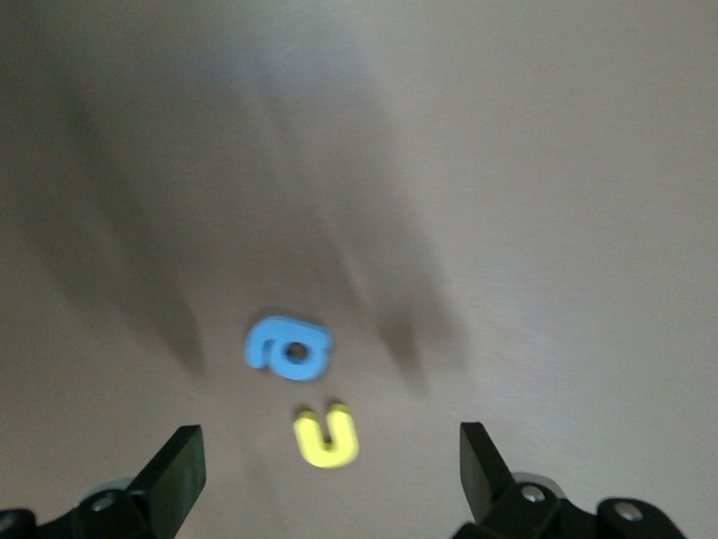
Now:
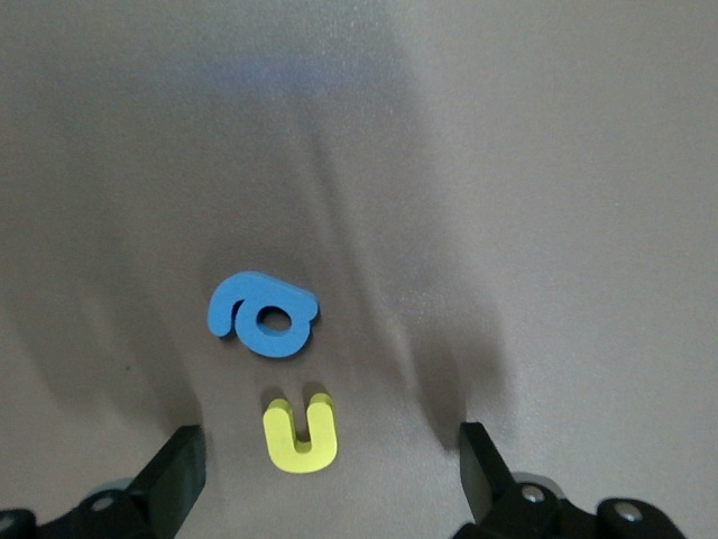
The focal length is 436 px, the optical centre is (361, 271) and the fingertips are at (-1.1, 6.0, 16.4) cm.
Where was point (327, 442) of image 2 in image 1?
[347, 442]
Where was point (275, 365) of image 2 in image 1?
[301, 386]
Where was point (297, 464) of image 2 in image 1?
[326, 460]
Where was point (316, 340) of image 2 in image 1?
[333, 365]
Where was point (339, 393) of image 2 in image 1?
[355, 404]
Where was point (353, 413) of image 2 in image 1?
[368, 419]
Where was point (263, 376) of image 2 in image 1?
[292, 395]
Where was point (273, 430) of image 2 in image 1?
[303, 435]
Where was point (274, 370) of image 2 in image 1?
[301, 389]
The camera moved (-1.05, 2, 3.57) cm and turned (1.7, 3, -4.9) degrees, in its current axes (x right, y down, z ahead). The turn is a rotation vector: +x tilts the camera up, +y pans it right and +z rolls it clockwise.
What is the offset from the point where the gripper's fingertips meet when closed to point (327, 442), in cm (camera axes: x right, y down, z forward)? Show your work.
Match in image 1: (347, 442)
Lens distortion: small
With the camera's turn undone = (347, 442) rotated by (-1.7, -3, 4.9) degrees = (308, 455)
Shift in x = 308 - 327 = -19 px
Pixels from centre = 308 - 361 = -53 px
Depth = (focal length × move right - pixels from centre × move ahead) / shift = (436 × (-1.05) - (-53) × 3.57) / (-19) = (-457.8 - (-189.21)) / (-19) = -268.59 / (-19) = 14.1 cm
Right of the camera = (x - centre x) × depth / focal length = (327 - 361) × 14.1 / 436 = -1.1 cm
Down from the camera = (y - centre y) × depth / focal length = (442 - 271) × 14.1 / 436 = 5.5 cm
From the fingertips = (right, down, depth) - fingertips = (-1.1, 5.5, 14.1) - (-1.1, 6.0, 16.4) = (0.0, -0.5, -2.3) cm
Would closing now pinch that exact spot? yes
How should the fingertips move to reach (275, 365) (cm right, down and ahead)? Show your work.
Match in image 1: (301, 386)
Lens distortion: small
With the camera's turn undone = (301, 386) rotated by (-1.7, -3, 4.9) degrees = (267, 394)
Shift in y = 394 - 365 = 29 px
Pixels from centre = 394 - 271 = 123 px
Depth = (focal length × move down - pixels from centre × move ahead) / shift = (436 × 2 - 123 × 3.57) / 29 = (872 - 439.11) / 29 = 432.89 / 29 = 14.9 cm
Right of the camera = (x - centre x) × depth / focal length = (275 - 361) × 14.9 / 436 = -2.9 cm
Down from the camera = (y - centre y) × depth / focal length = (365 - 271) × 14.9 / 436 = 3.2 cm
From the fingertips = (right, down, depth) - fingertips = (-2.9, 3.2, 14.9) - (-1.1, 6.0, 16.4) = (-1.8, -2.8, -1.5) cm
Would closing now pinch that exact spot? no
